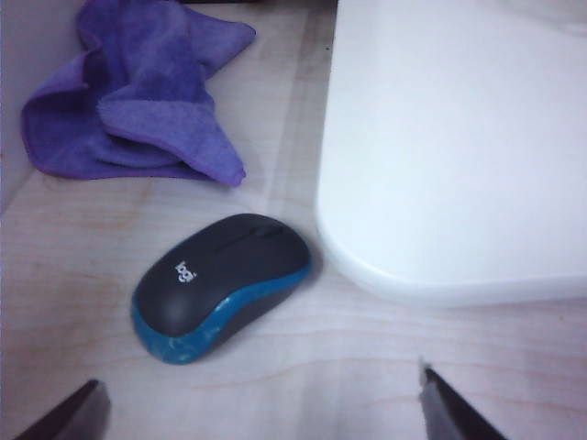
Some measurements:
| lateral and vertical gripper move to the purple cloth at x=127, y=109 | Left by 10.9 cm, then up by 0.9 cm |
| camera-to-purple cloth at x=127, y=109 distance | 27.8 cm |
